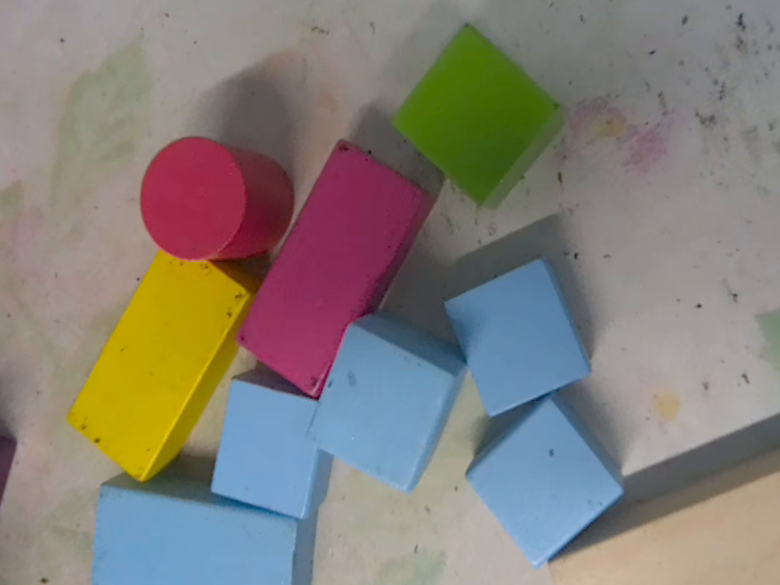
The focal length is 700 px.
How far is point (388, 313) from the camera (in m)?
0.20
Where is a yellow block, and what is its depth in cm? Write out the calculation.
Position in the image: (161, 366)
Endpoints: (113, 333), (214, 390)
Apparent size = sqrt((214 - 113)**2 + (390 - 333)**2) = 116 px
Real size ~ 3.3 cm
Distance = focal length * real size / apparent size = 700 * 3.3 / 116 = 19.9 cm
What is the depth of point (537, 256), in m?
0.19
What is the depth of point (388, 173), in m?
0.19
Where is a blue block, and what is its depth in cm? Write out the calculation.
Position in the image: (542, 474)
Endpoints: (497, 518), (590, 437)
Apparent size = sqrt((590 - 497)**2 + (518 - 437)**2) = 123 px
Real size ~ 3.1 cm
Distance = focal length * real size / apparent size = 700 * 3.1 / 123 = 17.6 cm
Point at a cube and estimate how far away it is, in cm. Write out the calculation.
Position in the image: (397, 374)
Endpoints: (330, 375), (444, 424)
Apparent size = sqrt((444 - 330)**2 + (424 - 375)**2) = 124 px
Real size ~ 3.0 cm
Distance = focal length * real size / apparent size = 700 * 3.0 / 124 = 16.9 cm
